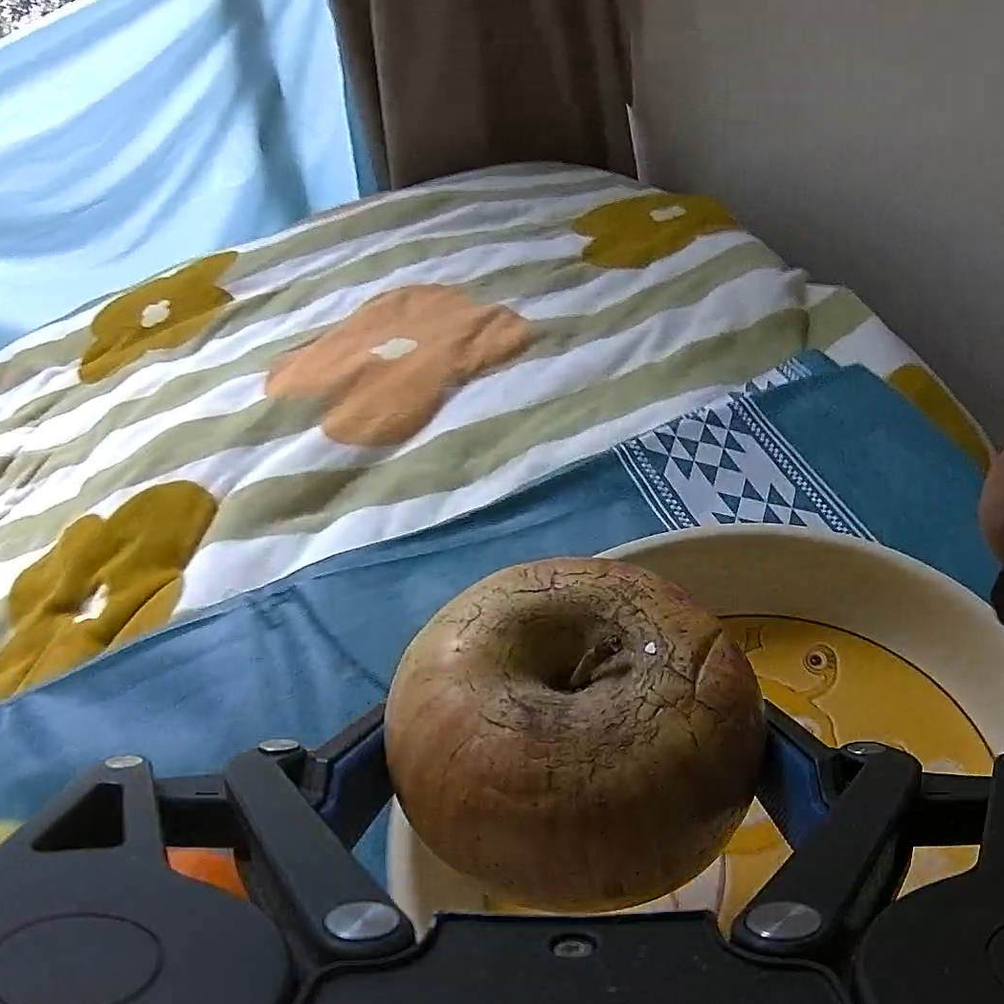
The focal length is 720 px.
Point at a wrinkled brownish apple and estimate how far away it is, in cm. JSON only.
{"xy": [575, 780], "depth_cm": 10.2}
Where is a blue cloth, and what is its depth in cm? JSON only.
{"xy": [355, 616], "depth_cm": 26.4}
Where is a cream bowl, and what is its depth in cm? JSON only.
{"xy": [950, 598], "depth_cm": 20.6}
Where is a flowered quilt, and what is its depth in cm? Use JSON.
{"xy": [346, 349], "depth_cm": 74.2}
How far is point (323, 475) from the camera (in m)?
0.620
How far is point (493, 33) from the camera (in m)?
1.039
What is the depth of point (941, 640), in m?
0.211
